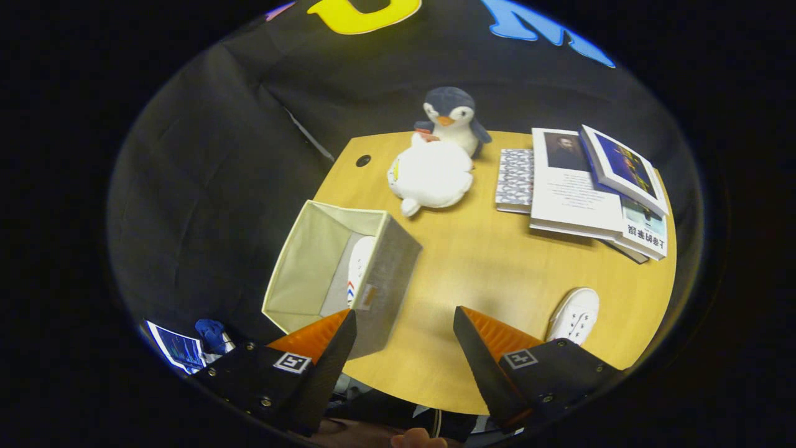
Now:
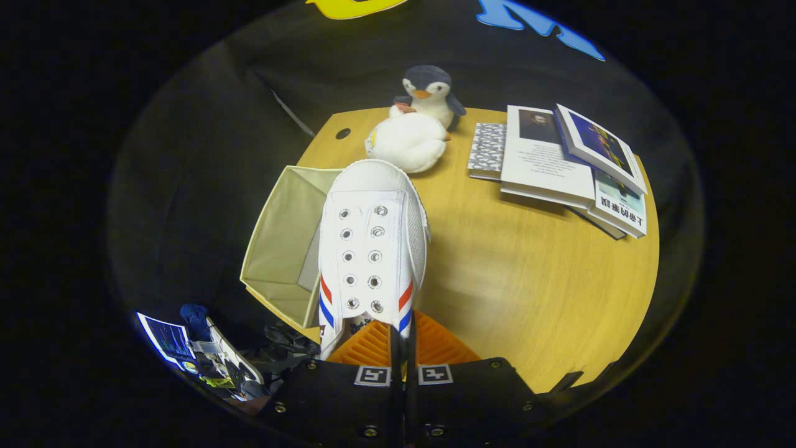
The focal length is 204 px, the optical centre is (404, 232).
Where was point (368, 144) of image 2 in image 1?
[391, 176]
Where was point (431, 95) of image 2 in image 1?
[455, 122]
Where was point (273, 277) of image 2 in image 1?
[295, 309]
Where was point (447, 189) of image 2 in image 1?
[475, 223]
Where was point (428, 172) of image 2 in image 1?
[454, 206]
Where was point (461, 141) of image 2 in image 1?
[486, 170]
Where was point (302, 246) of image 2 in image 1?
[325, 280]
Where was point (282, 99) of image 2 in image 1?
[299, 122]
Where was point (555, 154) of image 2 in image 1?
[584, 183]
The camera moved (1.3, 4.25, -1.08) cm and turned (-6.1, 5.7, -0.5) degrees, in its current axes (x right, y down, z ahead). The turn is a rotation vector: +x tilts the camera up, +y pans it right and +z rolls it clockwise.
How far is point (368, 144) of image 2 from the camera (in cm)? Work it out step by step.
Match in image 1: (391, 176)
Lens distortion: too large to triangulate
Depth ≈ 44.0 cm
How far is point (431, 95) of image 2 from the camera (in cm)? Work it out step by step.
Match in image 1: (455, 122)
Lens distortion: too large to triangulate
Depth ≈ 32.6 cm
